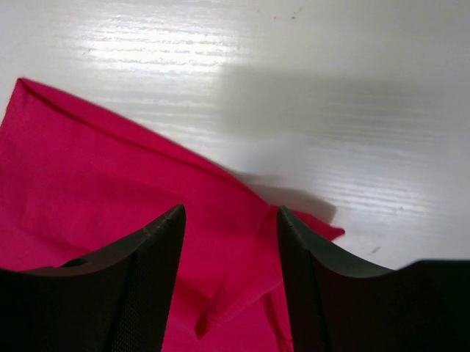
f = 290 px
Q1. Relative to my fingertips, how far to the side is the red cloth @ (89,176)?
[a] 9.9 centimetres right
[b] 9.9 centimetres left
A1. [b]

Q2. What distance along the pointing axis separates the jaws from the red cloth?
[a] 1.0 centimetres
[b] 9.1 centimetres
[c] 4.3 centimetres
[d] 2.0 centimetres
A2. [c]

